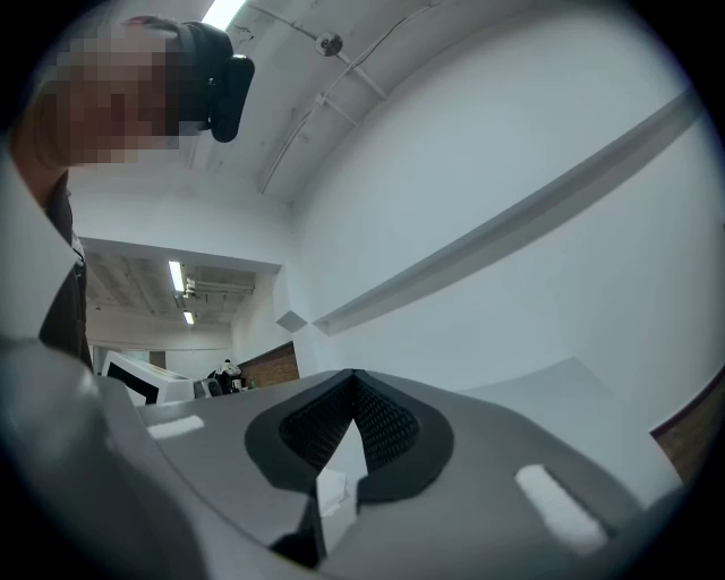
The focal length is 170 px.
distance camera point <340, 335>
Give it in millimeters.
Looks like 1555 mm.

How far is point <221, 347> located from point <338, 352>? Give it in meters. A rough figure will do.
Estimated: 6.37 m.

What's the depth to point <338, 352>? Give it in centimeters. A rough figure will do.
Close to 156 cm.

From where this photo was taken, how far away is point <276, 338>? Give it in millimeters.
Roughly 2334 mm.

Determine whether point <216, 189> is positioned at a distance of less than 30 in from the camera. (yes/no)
No.

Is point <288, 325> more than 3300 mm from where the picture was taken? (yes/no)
No.

